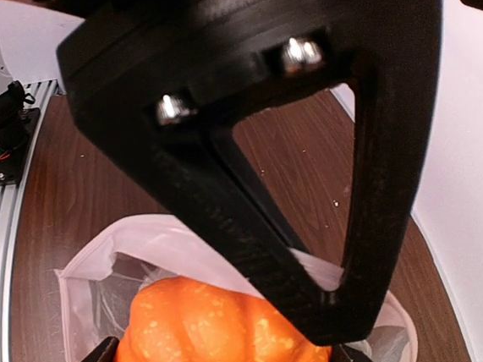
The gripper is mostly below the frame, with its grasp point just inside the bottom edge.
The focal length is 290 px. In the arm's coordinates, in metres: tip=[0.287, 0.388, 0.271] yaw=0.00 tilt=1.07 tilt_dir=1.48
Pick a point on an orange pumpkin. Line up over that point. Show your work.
Orange pumpkin: pixel (200, 342)
Where the gripper would land: (223, 350)
Gap right in the image ≈ -0.011 m
Gap up in the image ≈ -0.001 m
Image right, in the arm's axes = (cos(yaw), sin(yaw)) = (cos(0.00), sin(0.00)) = (1.000, 0.000)
Image up, in the arm's axes = (-sin(yaw), cos(yaw)) = (0.000, 1.000)
Move = gap right × image right + gap up × image up = -0.011 × (1.000, 0.000) + (-0.001) × (0.000, 1.000) = (-0.011, -0.001) m
New position = tip + move = (0.287, 0.388) + (-0.011, -0.001) = (0.276, 0.387) m
Distance to move = √((-0.011)² + (-0.001)²) = 0.011 m
Lined up before moving (within 0.02 m)? 0.011 < 0.02, so yes
